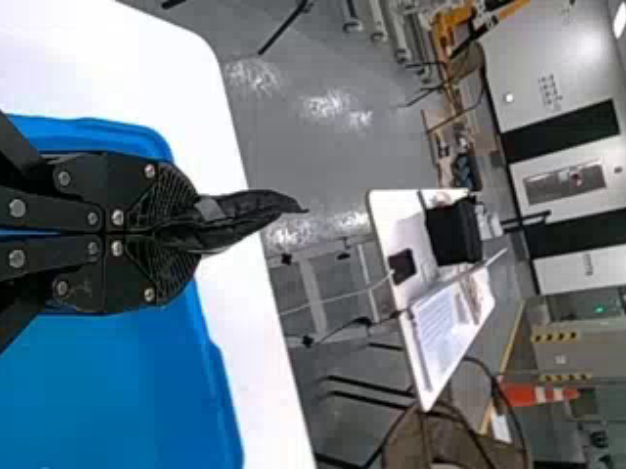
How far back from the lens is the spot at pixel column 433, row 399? Around 1.121 m
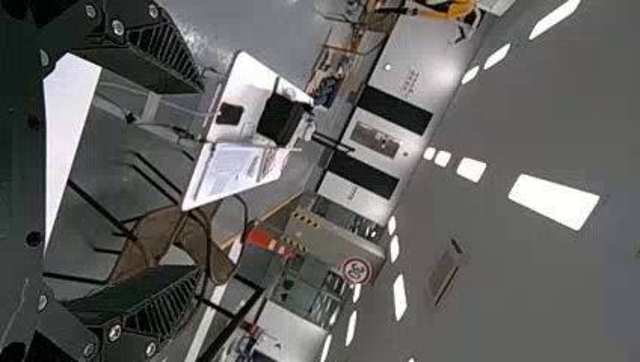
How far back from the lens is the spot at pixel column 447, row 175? Around 5.840 m
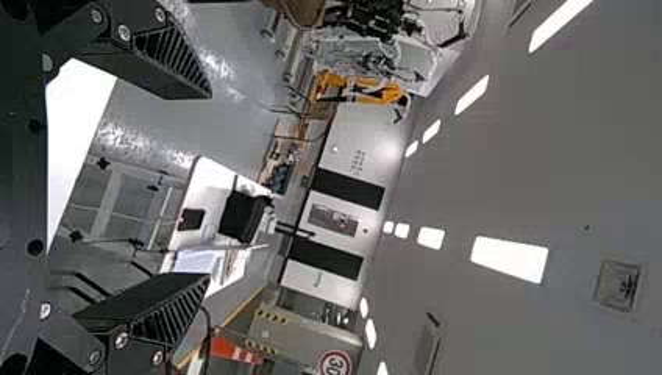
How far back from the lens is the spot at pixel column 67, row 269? Around 1.680 m
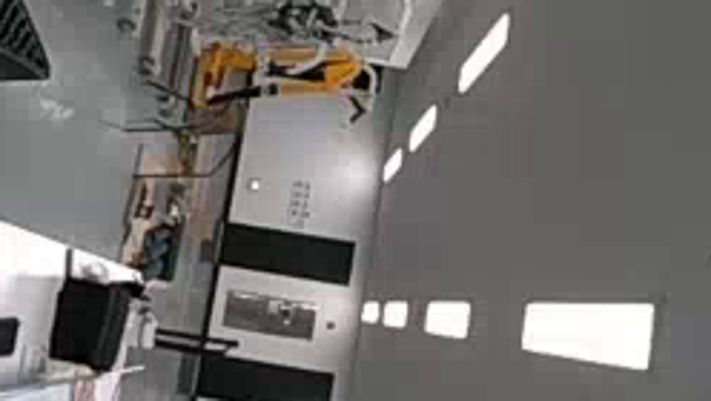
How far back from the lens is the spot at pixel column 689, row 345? Around 2.342 m
